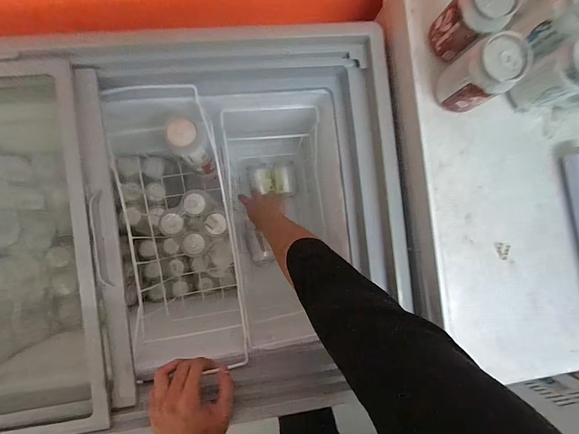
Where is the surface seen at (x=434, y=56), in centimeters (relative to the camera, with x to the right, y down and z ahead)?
(19.8, -21.9, 40.9)

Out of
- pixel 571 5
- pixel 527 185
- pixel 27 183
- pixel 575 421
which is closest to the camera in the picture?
pixel 571 5

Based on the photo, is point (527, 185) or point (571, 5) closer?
point (571, 5)

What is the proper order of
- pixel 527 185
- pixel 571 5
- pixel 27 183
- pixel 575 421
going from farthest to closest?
pixel 575 421 → pixel 27 183 → pixel 527 185 → pixel 571 5

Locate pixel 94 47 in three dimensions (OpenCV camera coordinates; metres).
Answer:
(-0.269, -0.234, 0.414)

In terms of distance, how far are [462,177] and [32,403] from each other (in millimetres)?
900

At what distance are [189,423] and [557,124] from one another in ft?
2.089

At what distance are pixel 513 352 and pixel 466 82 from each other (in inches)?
15.05

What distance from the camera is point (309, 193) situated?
72.8cm

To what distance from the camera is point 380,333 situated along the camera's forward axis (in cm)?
29.0

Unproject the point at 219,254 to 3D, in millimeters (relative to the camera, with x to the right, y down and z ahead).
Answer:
(-183, 98, 779)

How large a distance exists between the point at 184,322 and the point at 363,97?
544 millimetres

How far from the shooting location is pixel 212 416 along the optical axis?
39.0cm

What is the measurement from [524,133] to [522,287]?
220 millimetres

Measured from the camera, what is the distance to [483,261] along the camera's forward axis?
1.397 feet

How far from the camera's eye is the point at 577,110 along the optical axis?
0.408 meters

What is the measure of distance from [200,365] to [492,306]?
42.4 cm

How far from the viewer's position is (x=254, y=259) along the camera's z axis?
76.1 centimetres

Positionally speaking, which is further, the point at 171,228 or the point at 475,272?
the point at 171,228

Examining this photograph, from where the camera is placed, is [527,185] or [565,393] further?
[565,393]

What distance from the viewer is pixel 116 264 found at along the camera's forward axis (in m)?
0.429

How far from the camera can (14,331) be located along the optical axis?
59.6cm

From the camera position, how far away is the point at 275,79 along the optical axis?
50.9cm
